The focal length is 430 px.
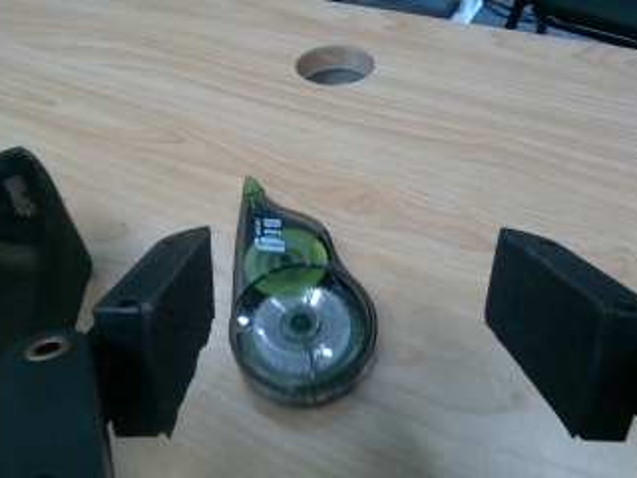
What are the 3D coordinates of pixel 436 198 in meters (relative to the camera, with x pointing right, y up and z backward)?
(0.053, 0.018, -0.196)

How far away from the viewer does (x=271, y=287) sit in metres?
0.152

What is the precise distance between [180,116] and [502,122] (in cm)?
17.7

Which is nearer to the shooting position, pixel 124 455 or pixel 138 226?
pixel 124 455

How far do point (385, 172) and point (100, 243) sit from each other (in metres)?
0.134

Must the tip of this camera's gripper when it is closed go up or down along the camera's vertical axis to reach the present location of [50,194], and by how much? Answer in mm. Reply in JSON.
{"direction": "up", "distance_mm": 21}

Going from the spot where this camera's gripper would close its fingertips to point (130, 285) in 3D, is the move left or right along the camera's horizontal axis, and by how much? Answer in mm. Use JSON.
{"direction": "left", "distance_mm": 38}

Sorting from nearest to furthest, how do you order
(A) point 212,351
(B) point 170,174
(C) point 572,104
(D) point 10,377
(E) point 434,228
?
1. (D) point 10,377
2. (A) point 212,351
3. (E) point 434,228
4. (B) point 170,174
5. (C) point 572,104

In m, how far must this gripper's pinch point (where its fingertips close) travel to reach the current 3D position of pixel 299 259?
0.048

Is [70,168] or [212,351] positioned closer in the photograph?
[212,351]

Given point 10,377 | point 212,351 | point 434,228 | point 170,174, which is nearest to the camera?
point 10,377

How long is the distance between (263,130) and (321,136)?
0.105ft

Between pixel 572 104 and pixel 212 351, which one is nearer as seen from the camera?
pixel 212 351

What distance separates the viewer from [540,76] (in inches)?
10.06

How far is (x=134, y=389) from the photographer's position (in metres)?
0.068

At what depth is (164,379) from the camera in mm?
71

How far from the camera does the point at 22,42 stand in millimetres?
315

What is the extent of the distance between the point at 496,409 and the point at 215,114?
20.0 cm

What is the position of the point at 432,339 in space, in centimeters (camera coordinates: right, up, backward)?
(4.0, -3.5, -15.3)

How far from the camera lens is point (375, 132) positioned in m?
0.228

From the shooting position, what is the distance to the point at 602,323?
6.8 centimetres

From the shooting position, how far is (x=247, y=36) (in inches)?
11.96

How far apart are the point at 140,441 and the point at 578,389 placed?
12.3 cm

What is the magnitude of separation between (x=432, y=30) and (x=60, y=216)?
262 millimetres

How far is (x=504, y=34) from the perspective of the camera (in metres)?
0.290

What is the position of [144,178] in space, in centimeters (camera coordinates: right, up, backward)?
(-8.7, 3.0, -21.2)

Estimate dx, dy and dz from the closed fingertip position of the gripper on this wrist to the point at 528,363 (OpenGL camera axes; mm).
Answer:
(36, -18, 26)
